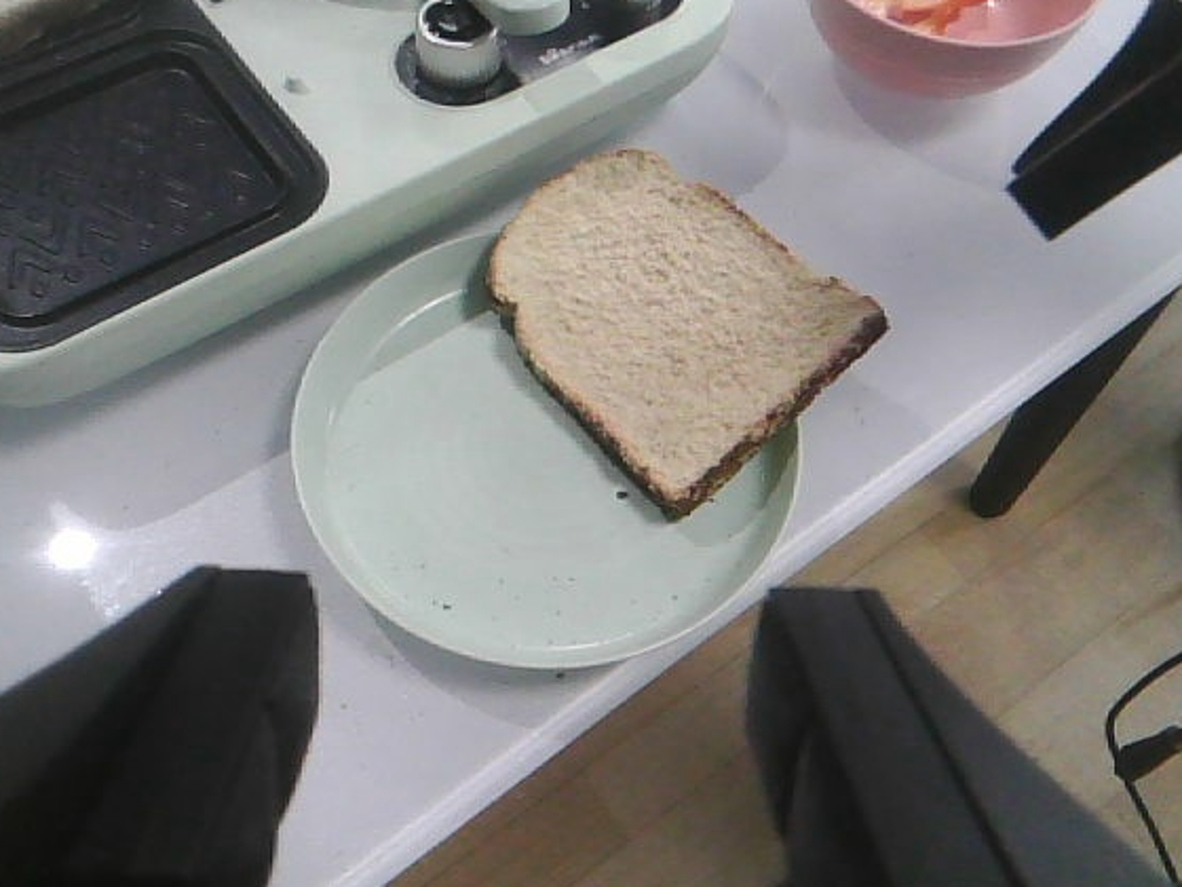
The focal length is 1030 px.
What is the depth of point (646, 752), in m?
1.095
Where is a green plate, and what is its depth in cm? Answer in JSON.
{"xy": [454, 491], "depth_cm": 38.2}
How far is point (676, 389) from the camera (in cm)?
38.8
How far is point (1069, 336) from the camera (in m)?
0.431
